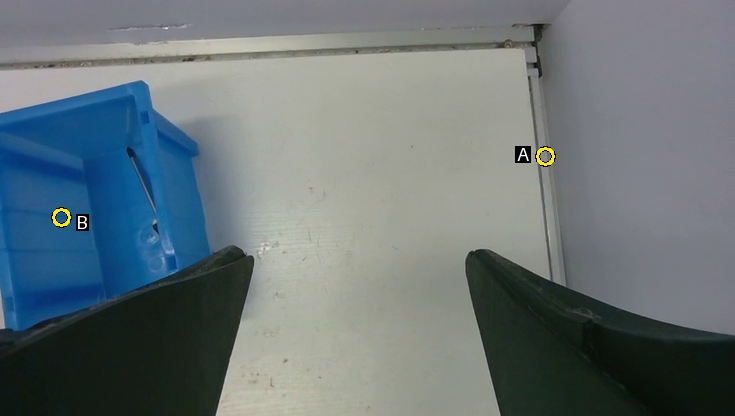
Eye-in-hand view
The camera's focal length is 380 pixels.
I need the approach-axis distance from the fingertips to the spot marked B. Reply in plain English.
Around 16.1 cm forward.

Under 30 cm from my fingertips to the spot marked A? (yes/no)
no

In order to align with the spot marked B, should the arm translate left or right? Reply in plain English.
My answer: left.

